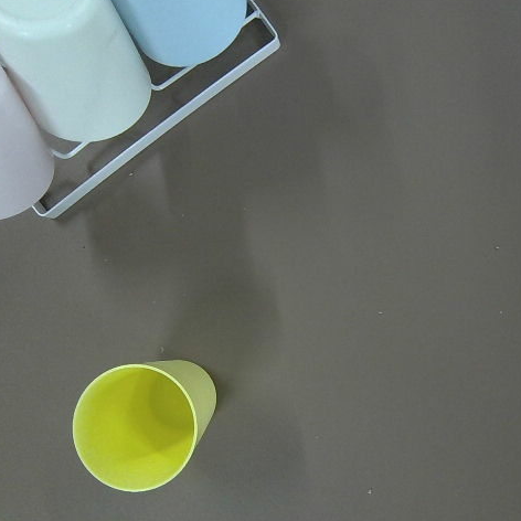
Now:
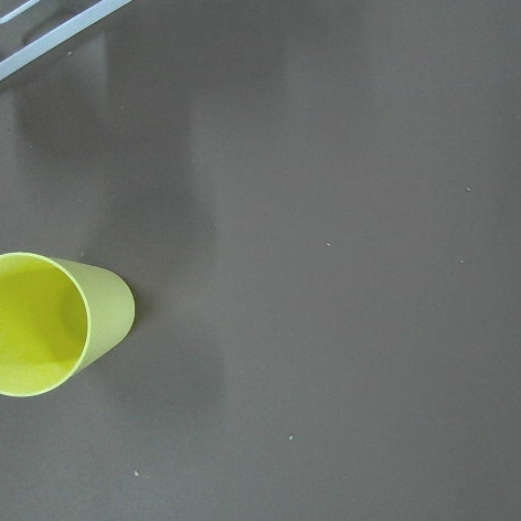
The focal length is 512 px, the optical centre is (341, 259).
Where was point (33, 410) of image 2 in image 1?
[133, 497]
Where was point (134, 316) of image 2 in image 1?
[215, 399]
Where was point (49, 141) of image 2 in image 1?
[121, 253]
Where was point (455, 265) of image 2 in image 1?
[495, 316]
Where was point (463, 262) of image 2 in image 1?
[501, 312]
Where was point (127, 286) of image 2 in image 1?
[206, 373]
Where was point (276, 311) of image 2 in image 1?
[341, 378]
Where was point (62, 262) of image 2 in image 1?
[159, 365]
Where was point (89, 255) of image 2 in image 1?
[168, 349]
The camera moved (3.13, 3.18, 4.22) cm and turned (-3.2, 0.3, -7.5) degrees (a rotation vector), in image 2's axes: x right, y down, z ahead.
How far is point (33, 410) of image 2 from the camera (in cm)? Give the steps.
Same point in image 1: (133, 497)
Lens distortion: small
Without the rotation = (133, 497) rotated by (3.2, -0.3, 7.5) degrees = (108, 435)
Parallax in x = 108 − 33 = 75 px
Pixels from centre = 108 − 341 = -233 px
Depth = (focal length × move right − pixels from centre × move ahead) / parallax = (512 × 3.13 − (-233) × 4.22) / 75 = (1602.56 − (-983.26)) / 75 = 2585.82 / 75 = 34.5 cm
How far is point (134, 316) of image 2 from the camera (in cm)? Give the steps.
Same point in image 1: (215, 399)
Lens distortion: small
Without the rotation = (215, 399) rotated by (3.2, -0.3, 7.5) degrees = (199, 351)
Parallax in x = 199 − 134 = 65 px
Pixels from centre = 199 − 341 = -142 px
Depth = (focal length × move right − pixels from centre × move ahead) / parallax = (512 × 3.13 − (-142) × 4.22) / 65 = (1602.56 − (-599.24)) / 65 = 2201.8 / 65 = 33.9 cm
